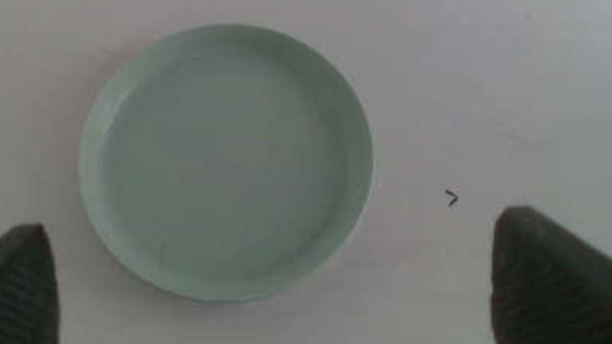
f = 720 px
You're trying to reach the mint green bowl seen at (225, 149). Move left or right? Reply in plain English.
It's left for the mint green bowl.
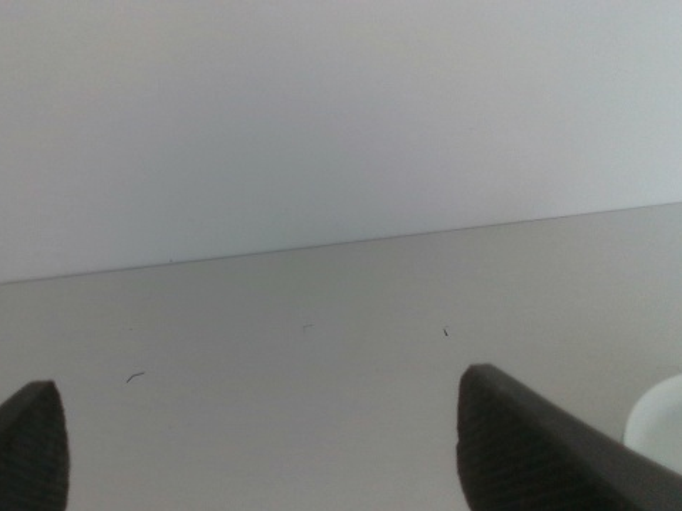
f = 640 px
You're trying to reach the white bowl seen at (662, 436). Move left or right? Reply in plain English.
It's right for the white bowl.
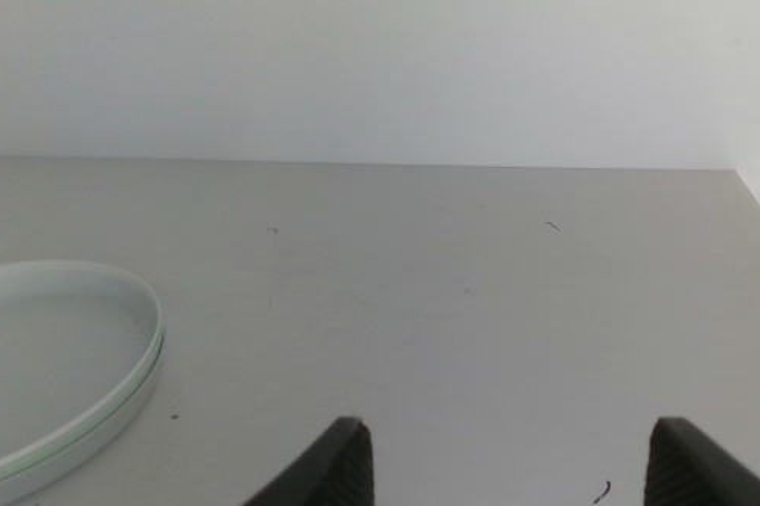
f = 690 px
You're trying to reach the white bowl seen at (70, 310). Move left or right? Reply in plain English.
It's left for the white bowl.
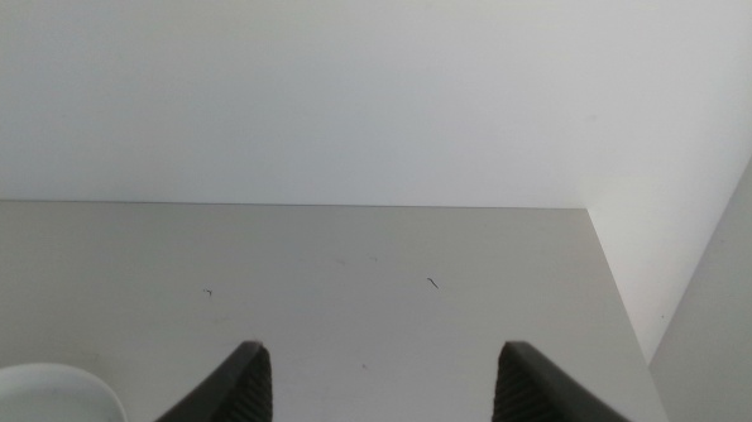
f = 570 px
You're trying to reach the white bowl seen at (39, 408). Move left or right? Reply in plain English.
It's left for the white bowl.
